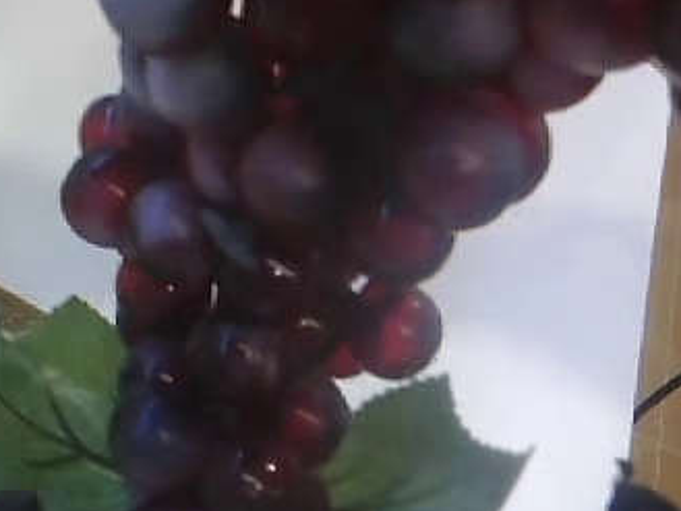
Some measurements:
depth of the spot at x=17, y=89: 513 mm
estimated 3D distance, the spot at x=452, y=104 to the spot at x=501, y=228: 443 mm
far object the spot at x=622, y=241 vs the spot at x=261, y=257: the spot at x=622, y=241
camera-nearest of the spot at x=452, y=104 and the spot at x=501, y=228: the spot at x=452, y=104
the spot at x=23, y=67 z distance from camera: 525 mm
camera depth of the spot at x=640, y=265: 582 mm
